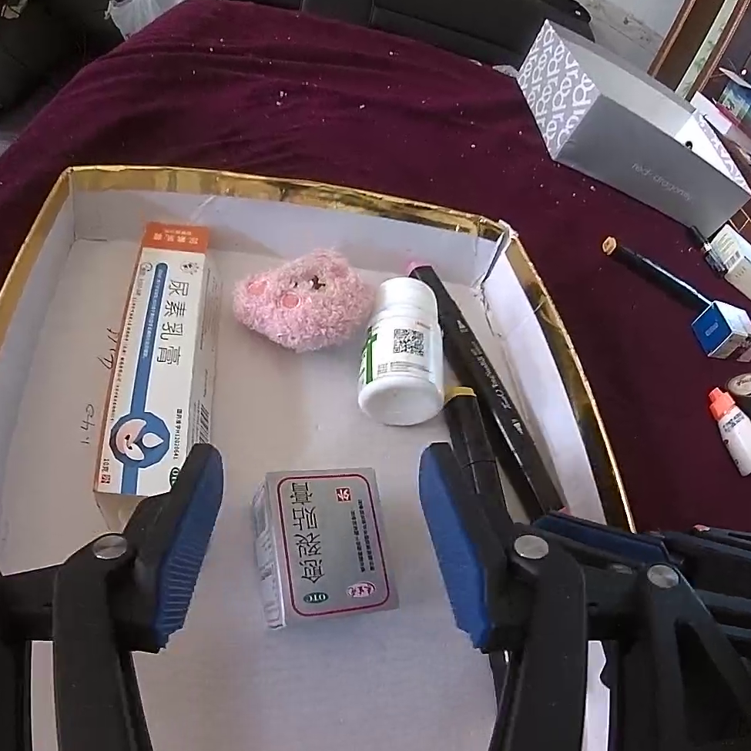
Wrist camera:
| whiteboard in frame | No. |
| small medicine box pixel | (326, 548) |
| the bottle located at (397, 352) measured width | 3.1 centimetres. |
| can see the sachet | No. |
